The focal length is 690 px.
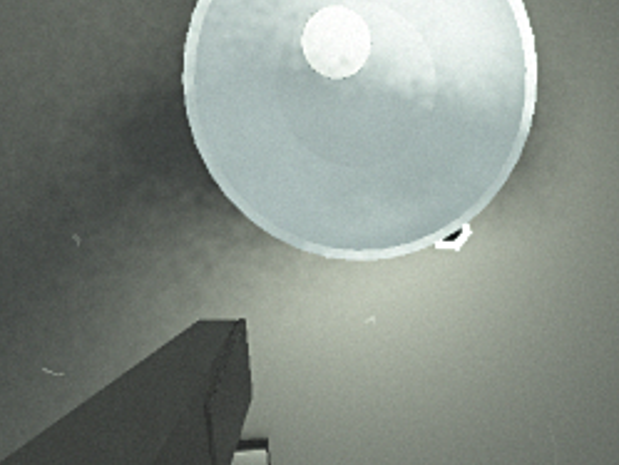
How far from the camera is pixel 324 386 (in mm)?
259

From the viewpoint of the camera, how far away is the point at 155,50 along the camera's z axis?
0.765 feet

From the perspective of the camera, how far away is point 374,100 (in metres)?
0.23

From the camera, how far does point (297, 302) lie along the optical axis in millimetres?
252

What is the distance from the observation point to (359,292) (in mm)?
250

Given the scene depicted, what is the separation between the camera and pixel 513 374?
0.844ft

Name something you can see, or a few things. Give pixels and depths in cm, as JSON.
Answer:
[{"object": "bowl", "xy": [384, 120], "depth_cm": 23.3}, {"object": "coin", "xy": [336, 41], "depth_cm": 22.6}]

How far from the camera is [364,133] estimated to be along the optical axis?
23.4 centimetres
